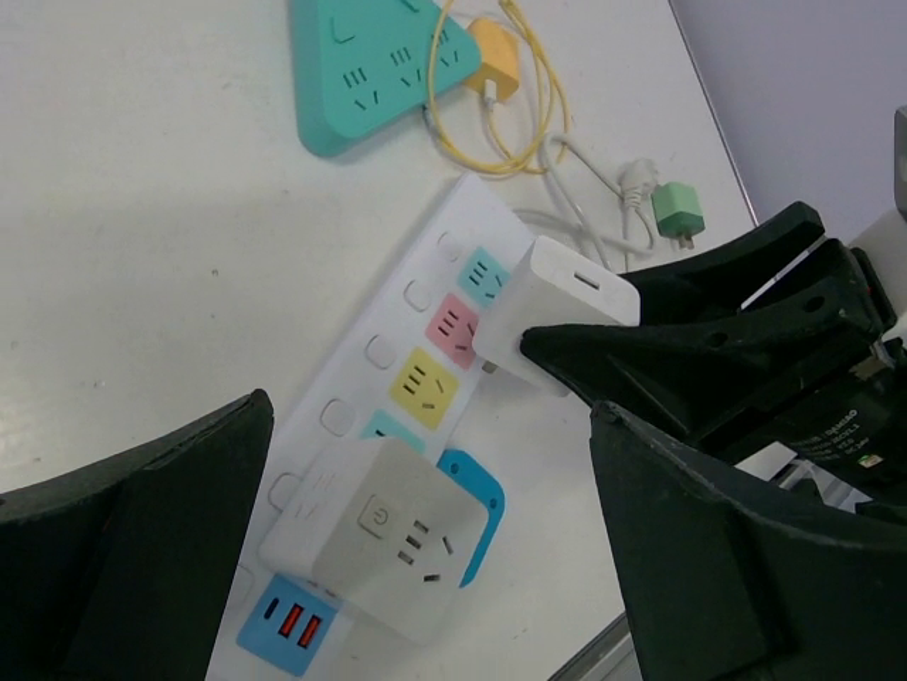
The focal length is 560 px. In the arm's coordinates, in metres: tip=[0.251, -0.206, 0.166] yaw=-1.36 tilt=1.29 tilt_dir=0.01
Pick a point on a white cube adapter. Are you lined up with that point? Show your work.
White cube adapter: at (376, 525)
Going straight down, the gripper lands at: (278, 461)
Offset right in the picture ≈ 0.020 m
Offset up in the picture ≈ -0.028 m
Picture right, in the arm's axes = (cos(yaw), sin(yaw)) = (cos(-1.36), sin(-1.36)) = (0.209, -0.978)
Picture up, in the arm's axes = (-sin(yaw), cos(yaw)) = (0.978, 0.209)
Move = offset right · picture right + offset up · picture up = 0.020 · (0.209, -0.978) + (-0.028) · (0.978, 0.209) = (-0.023, -0.025) m
Target = tip + move = (0.251, -0.206) + (-0.023, -0.025) = (0.228, -0.231) m
Distance to move = √((-0.023)² + (-0.025)²) = 0.034 m
Lined up (within 0.02 m)? 0.034 ≥ 0.02, so no
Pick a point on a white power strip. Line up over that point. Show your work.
White power strip: at (401, 376)
Going straight down, the gripper lands at: (278, 461)
Offset right in the picture ≈ 0.059 m
Offset up in the picture ≈ 0.049 m
Picture right, in the arm's axes = (cos(yaw), sin(yaw)) = (cos(-1.36), sin(-1.36)) = (0.209, -0.978)
Picture up, in the arm's axes = (-sin(yaw), cos(yaw)) = (0.978, 0.209)
Move = offset right · picture right + offset up · picture up = 0.059 · (0.209, -0.978) + 0.049 · (0.978, 0.209) = (0.060, -0.047) m
Target = tip + move = (0.251, -0.206) + (0.060, -0.047) = (0.311, -0.253) m
Distance to move = √(0.060² + (-0.047)²) = 0.076 m
Already lined up (within 0.02 m)? 0.076 ≥ 0.02, so no
